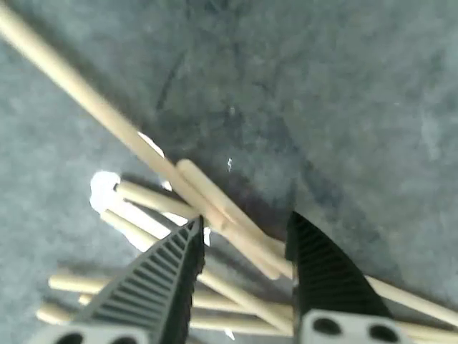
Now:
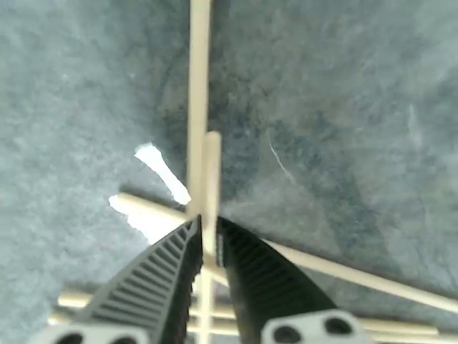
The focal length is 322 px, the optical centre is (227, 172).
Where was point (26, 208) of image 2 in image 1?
[20, 183]
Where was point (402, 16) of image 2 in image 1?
out of view
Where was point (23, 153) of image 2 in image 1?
[19, 118]
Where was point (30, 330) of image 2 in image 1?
[17, 322]
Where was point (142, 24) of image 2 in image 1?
out of view
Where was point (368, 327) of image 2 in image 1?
hidden
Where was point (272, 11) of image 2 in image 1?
out of view
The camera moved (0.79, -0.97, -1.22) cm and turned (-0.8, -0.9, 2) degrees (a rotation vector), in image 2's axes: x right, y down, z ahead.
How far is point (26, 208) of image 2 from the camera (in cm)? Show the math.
Match in image 1: (20, 183)
Lens distortion: small
With the camera's turn undone = (20, 183) rotated by (0.8, 0.9, -2) degrees = (28, 185)
Parallax in y = 185 - 208 = -23 px
Pixels from centre = 185 - 172 = 13 px
Depth = (focal length × move down - pixels from centre × move ahead) / parallax = (322 × (-0.97) - 13 × (-1.22)) / (-23) = (-312.34 - (-15.86)) / (-23) = -296.48 / (-23) = 12.9 cm
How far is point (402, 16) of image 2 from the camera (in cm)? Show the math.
Match in image 1: out of view, so can't triangulate
Depth by eye ≈ 10.0 cm
